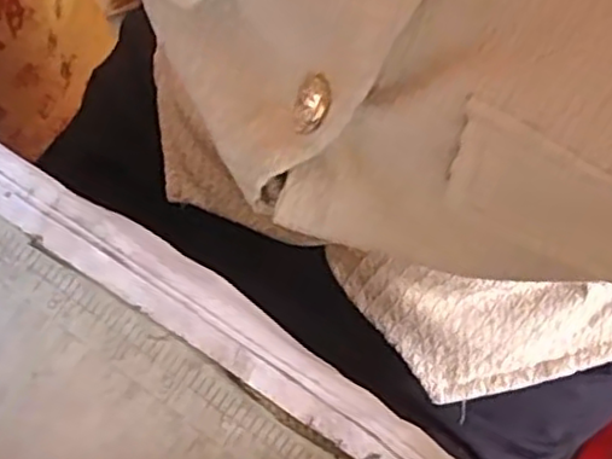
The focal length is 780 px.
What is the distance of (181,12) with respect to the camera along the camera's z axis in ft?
0.92

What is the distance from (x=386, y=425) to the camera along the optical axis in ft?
0.82

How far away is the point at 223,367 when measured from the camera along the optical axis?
26.0cm

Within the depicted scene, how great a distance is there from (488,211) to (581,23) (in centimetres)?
6.0

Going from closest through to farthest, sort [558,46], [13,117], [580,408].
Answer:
[558,46]
[580,408]
[13,117]

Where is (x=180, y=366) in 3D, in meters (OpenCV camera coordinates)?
(-0.043, 0.047, 0.261)

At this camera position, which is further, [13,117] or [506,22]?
[13,117]

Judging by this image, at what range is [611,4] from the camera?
0.19m

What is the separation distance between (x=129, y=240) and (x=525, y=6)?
0.15m

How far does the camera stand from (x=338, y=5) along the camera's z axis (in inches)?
8.94

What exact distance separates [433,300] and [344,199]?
114 millimetres

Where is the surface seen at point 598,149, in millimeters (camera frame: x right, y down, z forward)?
(70, -18, 196)

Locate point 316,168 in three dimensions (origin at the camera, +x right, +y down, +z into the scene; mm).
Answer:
(3, -19, 261)

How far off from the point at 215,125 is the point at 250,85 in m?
0.02

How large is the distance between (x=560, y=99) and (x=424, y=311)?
17.2 cm

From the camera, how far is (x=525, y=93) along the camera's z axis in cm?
20.5

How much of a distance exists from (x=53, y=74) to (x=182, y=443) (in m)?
0.55

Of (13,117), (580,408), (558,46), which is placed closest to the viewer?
(558,46)

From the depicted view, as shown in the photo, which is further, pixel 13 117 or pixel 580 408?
pixel 13 117

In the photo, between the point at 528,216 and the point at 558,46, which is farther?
the point at 528,216

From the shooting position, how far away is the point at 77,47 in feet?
2.54

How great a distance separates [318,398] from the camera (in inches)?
9.94

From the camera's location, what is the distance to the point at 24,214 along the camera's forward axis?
0.919ft
